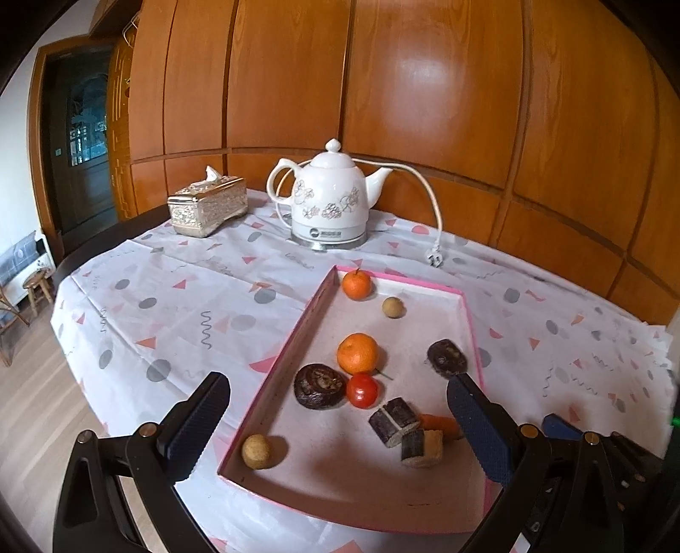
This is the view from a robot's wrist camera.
- the silver tissue box near (208, 208) depth: 480 millimetres
- gripper opening for the red tomato near (361, 391): 28 millimetres
- closer to camera (the pink-rimmed tray near (293, 340) vs the white floral kettle near (330, 200)): The pink-rimmed tray
